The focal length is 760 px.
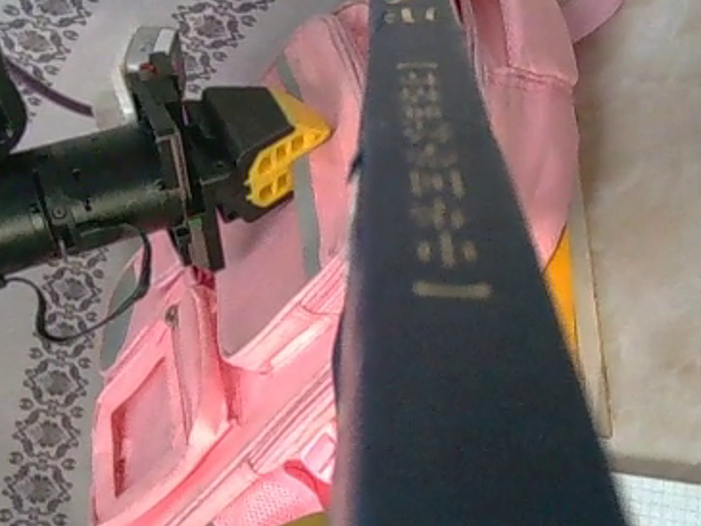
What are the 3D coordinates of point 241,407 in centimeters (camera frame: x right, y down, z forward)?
(-6.0, 8.0, 42.0)

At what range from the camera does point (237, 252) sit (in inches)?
17.77

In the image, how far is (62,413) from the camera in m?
0.87

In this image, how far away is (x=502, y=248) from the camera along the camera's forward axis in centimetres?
6.7

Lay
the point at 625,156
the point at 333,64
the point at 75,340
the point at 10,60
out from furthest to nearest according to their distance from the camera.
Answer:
the point at 75,340, the point at 10,60, the point at 333,64, the point at 625,156

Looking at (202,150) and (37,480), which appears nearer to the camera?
(202,150)

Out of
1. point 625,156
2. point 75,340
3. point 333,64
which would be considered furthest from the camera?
point 75,340

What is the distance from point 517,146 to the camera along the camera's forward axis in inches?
13.93

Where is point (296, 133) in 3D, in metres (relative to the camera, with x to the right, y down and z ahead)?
(-0.028, -0.067, 0.396)

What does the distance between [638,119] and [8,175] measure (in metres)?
0.30

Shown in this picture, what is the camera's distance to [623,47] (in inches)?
15.20

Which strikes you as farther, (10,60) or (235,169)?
(10,60)

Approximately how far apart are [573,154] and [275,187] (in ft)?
0.51

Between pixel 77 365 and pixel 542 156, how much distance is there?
27.80 inches

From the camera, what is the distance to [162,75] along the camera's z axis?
389 mm

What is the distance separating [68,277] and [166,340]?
0.50 metres

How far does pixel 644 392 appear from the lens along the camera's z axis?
323 millimetres

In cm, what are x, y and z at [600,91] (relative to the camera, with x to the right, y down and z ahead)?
(13.2, -9.1, 39.2)

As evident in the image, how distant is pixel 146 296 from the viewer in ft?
1.78

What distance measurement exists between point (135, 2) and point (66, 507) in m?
0.54

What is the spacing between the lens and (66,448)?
85.7 cm

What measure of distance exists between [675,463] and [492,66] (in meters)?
0.20

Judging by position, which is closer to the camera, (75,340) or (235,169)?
(235,169)
